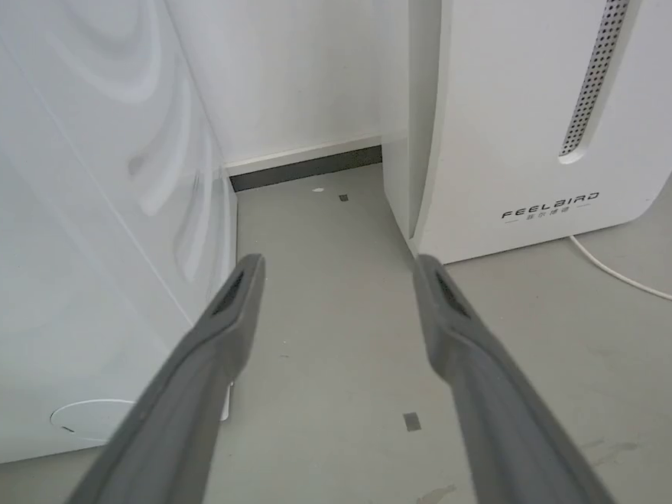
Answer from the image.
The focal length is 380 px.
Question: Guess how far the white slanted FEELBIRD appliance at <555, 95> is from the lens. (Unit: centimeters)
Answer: 39.5

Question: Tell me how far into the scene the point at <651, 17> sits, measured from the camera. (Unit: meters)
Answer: 0.353

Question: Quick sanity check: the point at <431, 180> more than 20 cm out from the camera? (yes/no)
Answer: Yes.

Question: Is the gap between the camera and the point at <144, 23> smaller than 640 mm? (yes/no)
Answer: Yes.

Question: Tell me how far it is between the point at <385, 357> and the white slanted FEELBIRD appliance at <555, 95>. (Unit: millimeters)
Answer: 372

